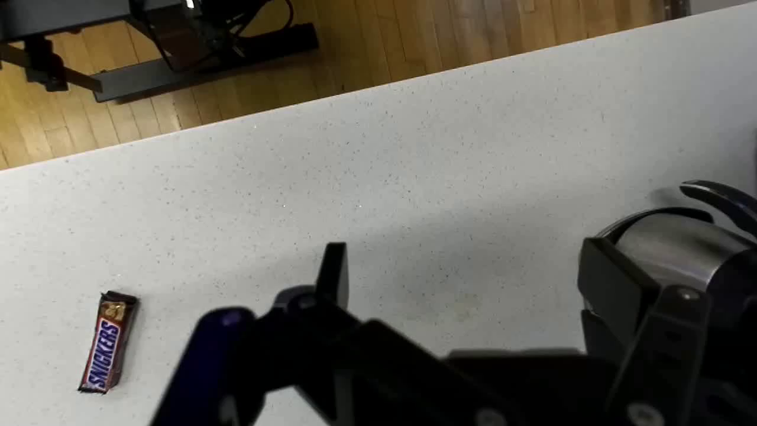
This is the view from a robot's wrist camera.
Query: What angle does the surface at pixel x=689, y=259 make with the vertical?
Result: 8°.
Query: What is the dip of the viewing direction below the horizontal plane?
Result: 76°.
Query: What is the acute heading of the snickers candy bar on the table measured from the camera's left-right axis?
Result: 74°.
